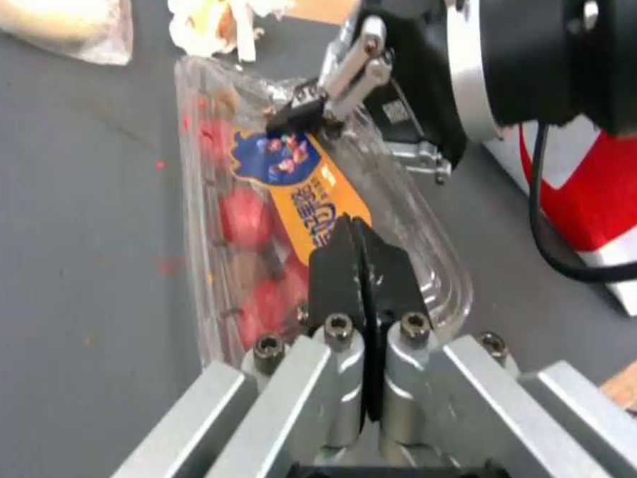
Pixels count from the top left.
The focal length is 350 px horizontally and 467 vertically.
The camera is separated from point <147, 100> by 25.2 centimeters.
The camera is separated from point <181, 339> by 16.1 centimeters.
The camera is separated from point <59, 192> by 18.7 centimeters.
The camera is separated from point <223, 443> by 7.3 centimeters.
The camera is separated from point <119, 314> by 15.9 centimeters.
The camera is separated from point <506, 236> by 28.0 centimeters.
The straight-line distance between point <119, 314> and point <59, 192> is 7.2 centimeters.
